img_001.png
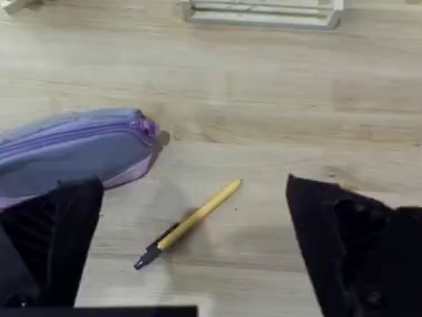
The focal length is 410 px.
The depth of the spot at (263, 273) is 43.1cm.
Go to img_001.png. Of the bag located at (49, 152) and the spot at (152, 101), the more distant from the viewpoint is the spot at (152, 101).
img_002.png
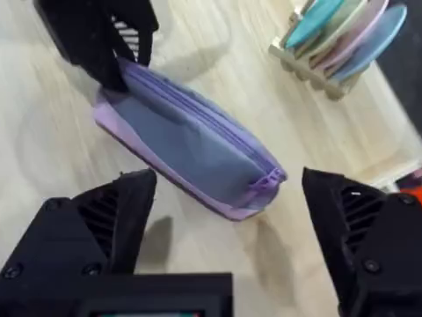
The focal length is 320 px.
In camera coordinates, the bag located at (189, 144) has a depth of 31.1cm.
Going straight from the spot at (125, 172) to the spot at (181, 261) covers 11.8cm.
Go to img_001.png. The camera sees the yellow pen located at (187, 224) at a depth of 43.4cm.
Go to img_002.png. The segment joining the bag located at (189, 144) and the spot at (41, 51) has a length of 22.4cm.
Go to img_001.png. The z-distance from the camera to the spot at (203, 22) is 49.9cm.
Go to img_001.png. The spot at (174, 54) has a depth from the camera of 48.9cm.
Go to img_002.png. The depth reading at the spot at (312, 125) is 43.0cm.
